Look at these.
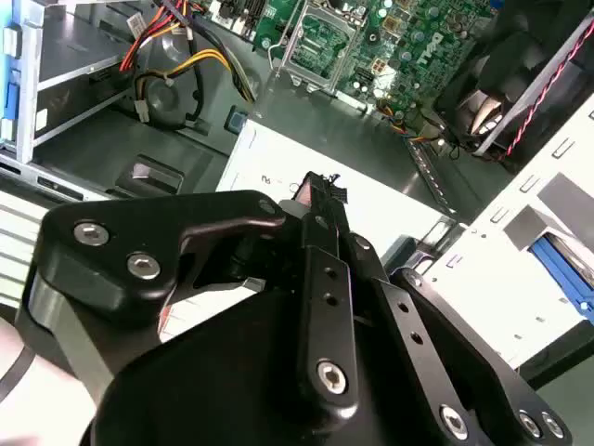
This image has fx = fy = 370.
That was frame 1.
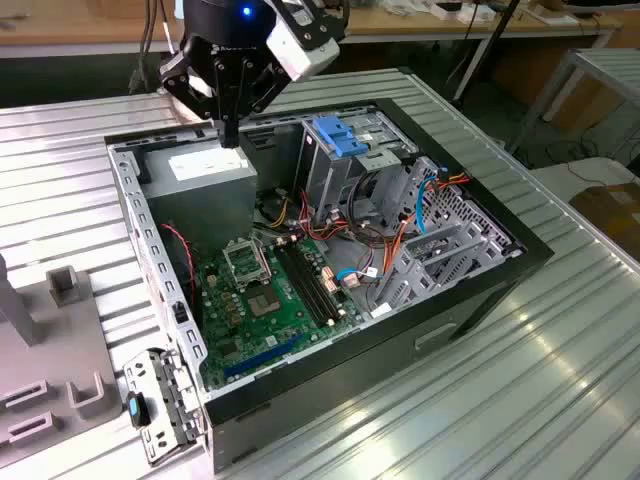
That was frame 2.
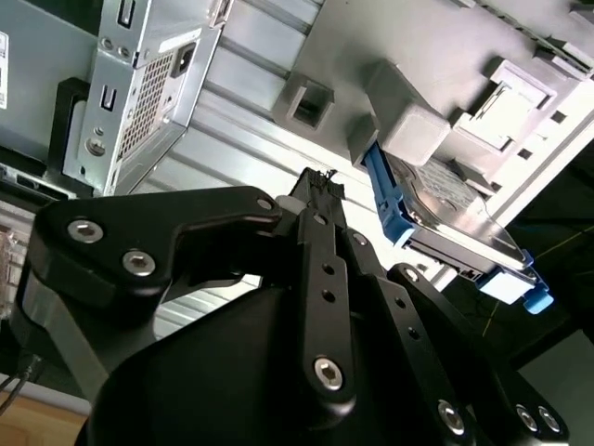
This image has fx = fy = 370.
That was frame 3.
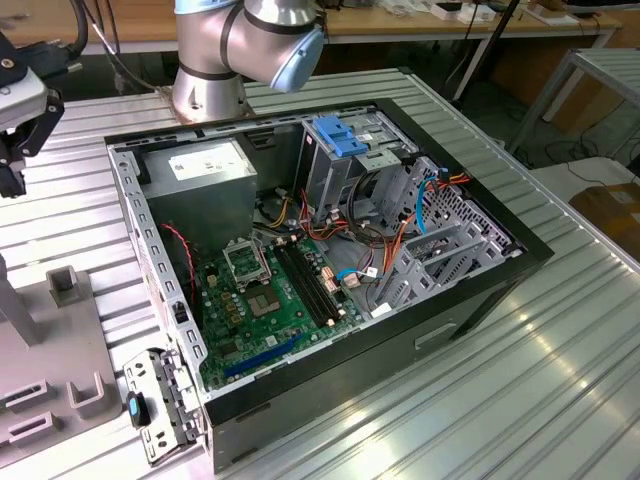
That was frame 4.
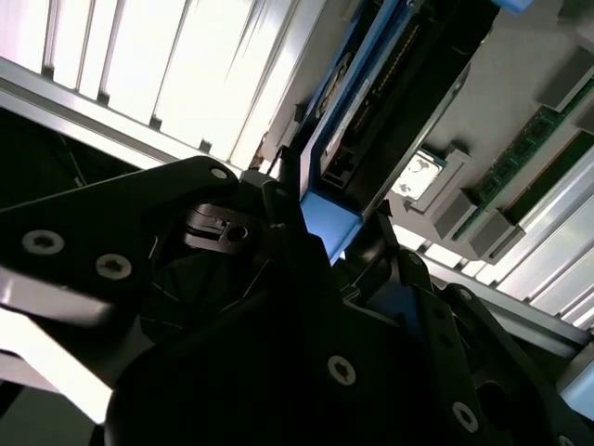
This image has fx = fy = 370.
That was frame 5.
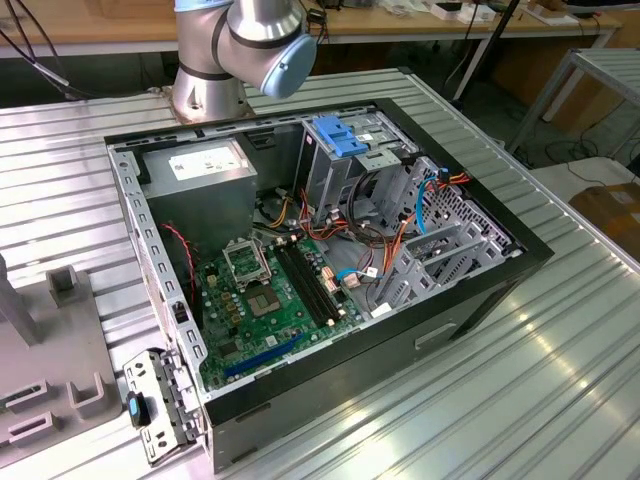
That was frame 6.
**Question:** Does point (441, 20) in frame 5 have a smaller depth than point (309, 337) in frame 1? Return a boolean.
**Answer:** false

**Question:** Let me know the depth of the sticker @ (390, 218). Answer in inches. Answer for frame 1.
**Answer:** about 8.8 inches

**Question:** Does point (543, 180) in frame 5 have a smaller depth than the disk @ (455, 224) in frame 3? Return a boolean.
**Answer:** false

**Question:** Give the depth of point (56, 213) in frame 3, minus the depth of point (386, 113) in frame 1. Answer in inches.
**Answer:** -10.1 inches

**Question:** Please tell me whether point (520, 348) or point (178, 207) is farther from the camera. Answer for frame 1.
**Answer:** point (520, 348)

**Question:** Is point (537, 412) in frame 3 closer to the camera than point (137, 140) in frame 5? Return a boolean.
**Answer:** true

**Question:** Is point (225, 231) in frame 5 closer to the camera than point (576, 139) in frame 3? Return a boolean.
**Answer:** true

